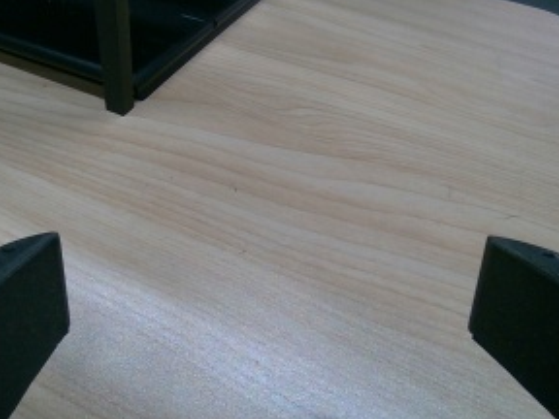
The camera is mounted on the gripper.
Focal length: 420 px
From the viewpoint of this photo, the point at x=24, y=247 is 8 cm away.
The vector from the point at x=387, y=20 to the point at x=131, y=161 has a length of 34 cm.
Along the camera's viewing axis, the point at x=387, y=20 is 46 cm out.
